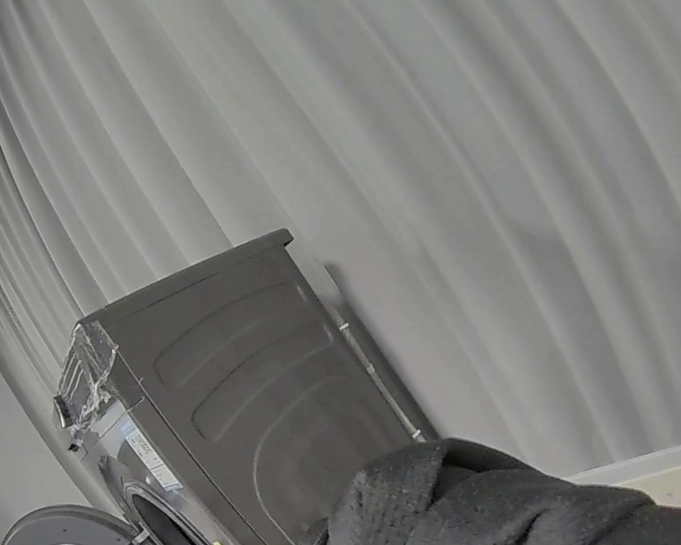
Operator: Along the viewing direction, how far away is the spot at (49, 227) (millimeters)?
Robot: 1611 mm
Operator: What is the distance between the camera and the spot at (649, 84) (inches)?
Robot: 19.2 in
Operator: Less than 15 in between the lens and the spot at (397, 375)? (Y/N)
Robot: N
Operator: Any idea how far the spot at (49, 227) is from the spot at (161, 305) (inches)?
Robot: 58.5 in
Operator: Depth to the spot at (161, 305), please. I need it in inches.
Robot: 21.6 in
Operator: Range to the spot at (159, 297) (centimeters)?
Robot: 55.2 cm
